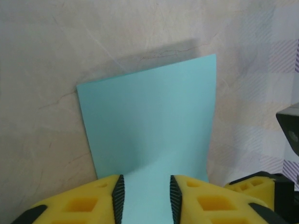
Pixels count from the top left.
[request] I'd like the distance from the camera to the sheet at [148, 112]. A rough figure will do.
[reply] 11 centimetres
[request] From this vantage point, how far off is the point at [78, 194]? A rough figure will do.
[reply] 7 centimetres
[request] The point at [105, 51] or the point at [169, 56], farther from camera?
[reply] the point at [169, 56]
[request] Distance of the point at [103, 34] from the lens? A rough figure will do.
[reply] 8 centimetres
